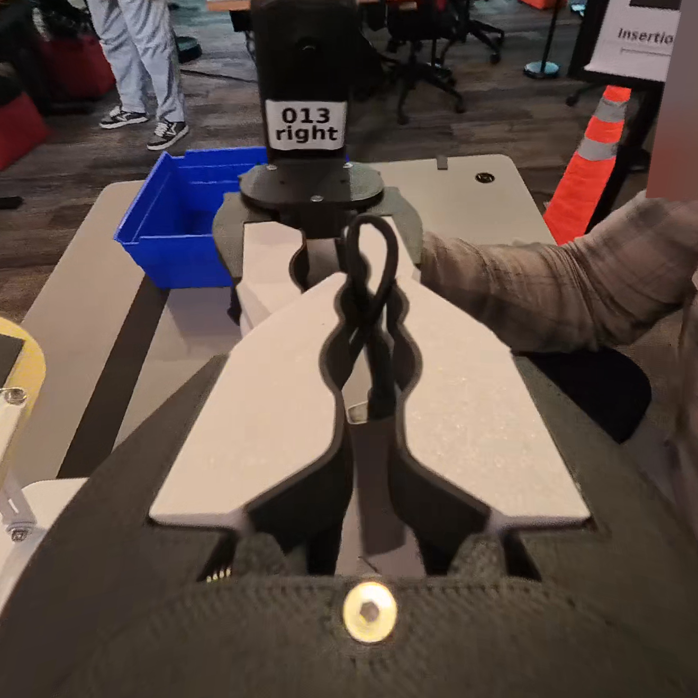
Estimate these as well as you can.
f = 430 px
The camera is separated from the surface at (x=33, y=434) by 49.7 cm.
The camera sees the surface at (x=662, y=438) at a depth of 42.5 cm.
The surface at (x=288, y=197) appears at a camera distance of 20.0 cm.
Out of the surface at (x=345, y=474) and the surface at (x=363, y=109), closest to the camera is the surface at (x=345, y=474).
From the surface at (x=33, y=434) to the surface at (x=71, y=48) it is 327.0 cm.
